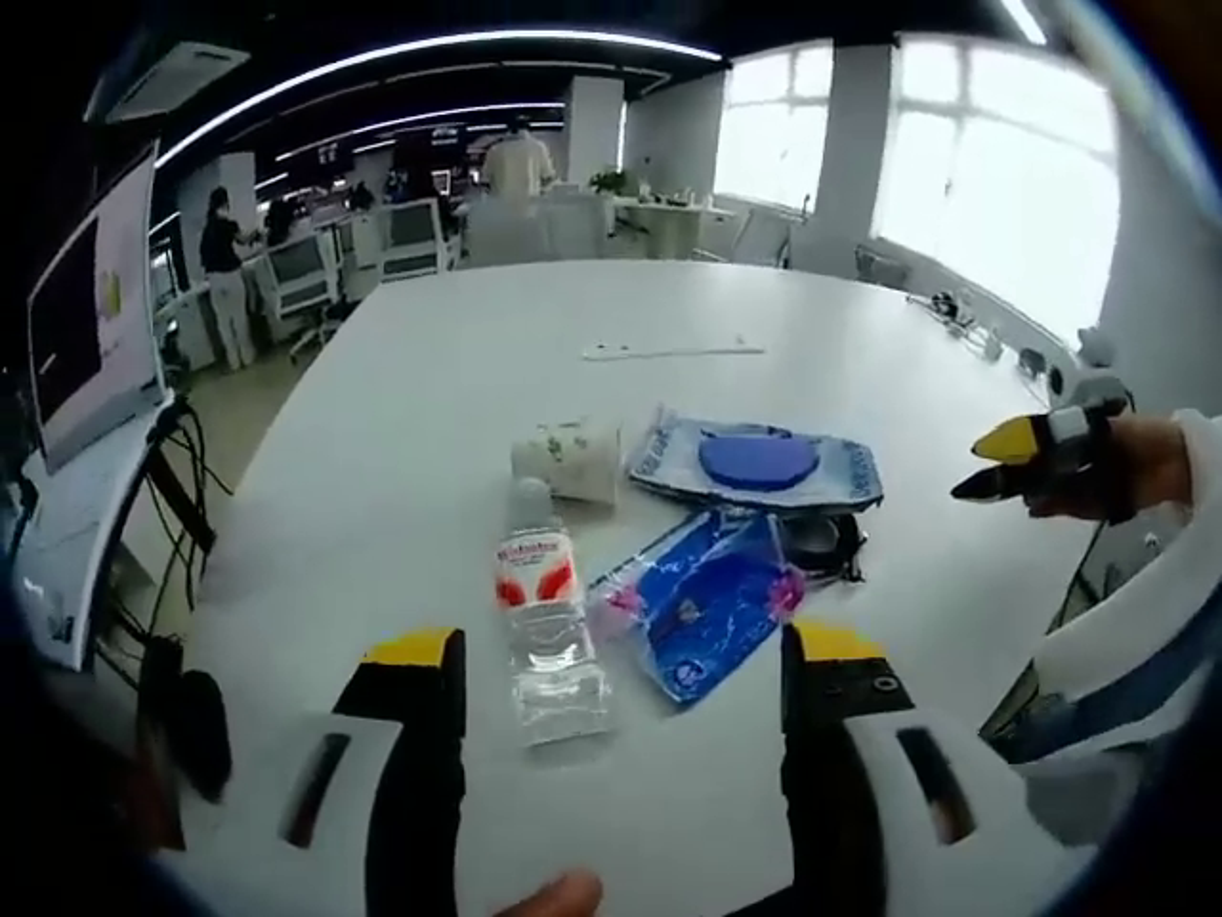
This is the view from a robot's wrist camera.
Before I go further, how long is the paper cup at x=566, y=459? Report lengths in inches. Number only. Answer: 3.4
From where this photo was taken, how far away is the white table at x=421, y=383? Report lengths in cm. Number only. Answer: 46.6
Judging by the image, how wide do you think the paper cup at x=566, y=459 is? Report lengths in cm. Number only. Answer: 5.7
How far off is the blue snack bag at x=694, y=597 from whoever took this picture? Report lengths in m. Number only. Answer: 0.250
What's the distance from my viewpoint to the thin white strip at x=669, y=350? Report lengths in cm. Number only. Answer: 56.7
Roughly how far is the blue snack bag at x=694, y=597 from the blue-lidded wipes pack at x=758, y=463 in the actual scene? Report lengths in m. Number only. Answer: 0.138
